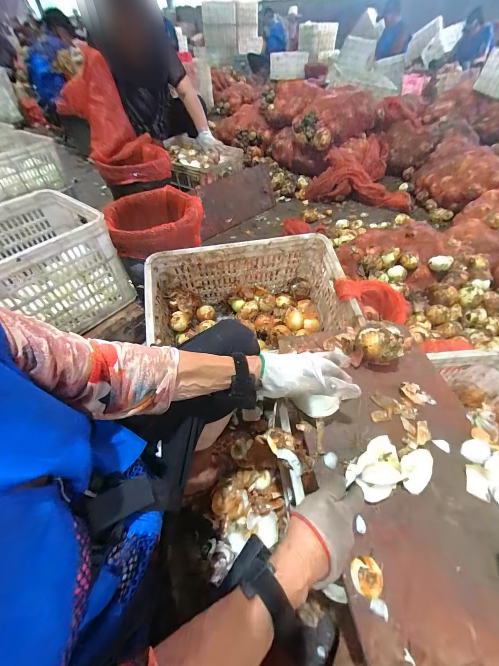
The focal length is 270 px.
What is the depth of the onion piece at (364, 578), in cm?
34.1
